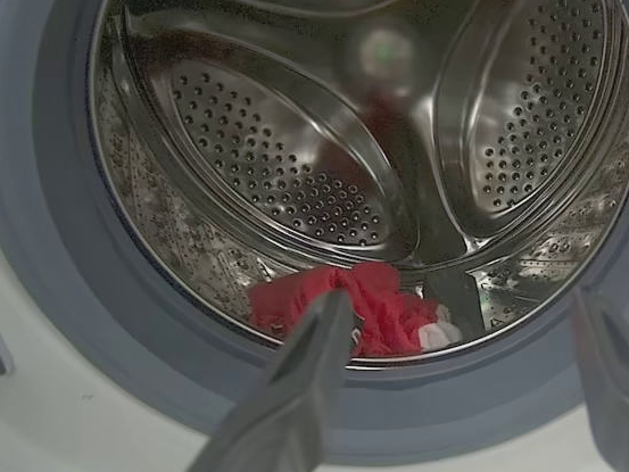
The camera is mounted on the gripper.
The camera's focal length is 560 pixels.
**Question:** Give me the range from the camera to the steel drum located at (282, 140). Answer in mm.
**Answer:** 663

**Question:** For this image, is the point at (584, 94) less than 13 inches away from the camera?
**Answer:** no

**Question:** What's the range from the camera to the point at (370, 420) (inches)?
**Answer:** 13.0

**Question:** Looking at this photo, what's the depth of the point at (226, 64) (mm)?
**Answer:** 631

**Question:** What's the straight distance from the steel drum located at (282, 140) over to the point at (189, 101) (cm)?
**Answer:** 10.2

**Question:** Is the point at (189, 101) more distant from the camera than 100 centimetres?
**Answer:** no

